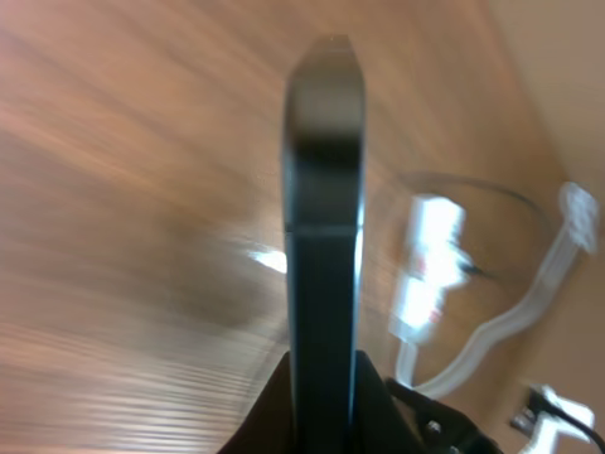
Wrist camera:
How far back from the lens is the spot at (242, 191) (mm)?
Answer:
Around 377 millimetres.
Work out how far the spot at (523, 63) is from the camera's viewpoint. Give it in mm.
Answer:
Looks like 551 millimetres.
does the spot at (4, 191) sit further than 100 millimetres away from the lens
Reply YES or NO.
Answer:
YES.
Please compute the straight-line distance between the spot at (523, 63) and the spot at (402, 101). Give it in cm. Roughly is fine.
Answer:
It comes to 24 centimetres.
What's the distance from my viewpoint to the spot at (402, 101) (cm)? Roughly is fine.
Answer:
Somewhere near 46 centimetres.
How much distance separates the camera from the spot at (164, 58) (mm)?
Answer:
310 millimetres.
